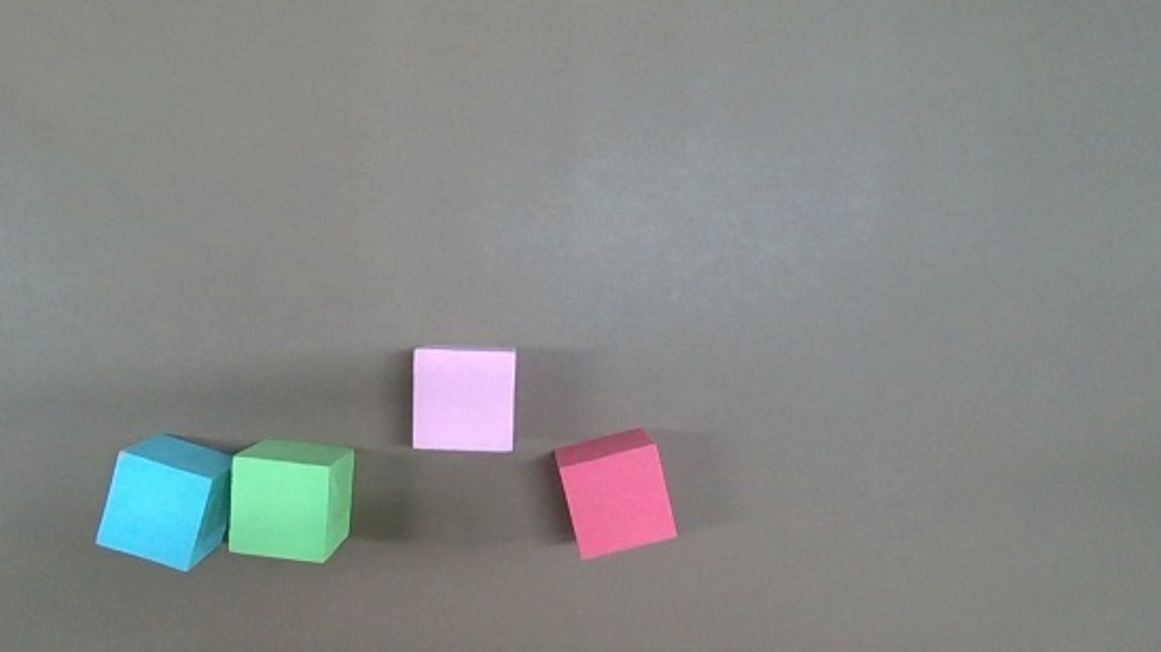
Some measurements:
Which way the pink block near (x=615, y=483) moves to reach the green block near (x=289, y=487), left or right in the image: left.
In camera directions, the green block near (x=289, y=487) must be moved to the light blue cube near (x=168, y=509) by 2.9 inches to the left, 0.5 inches down and 0.1 inches forward.
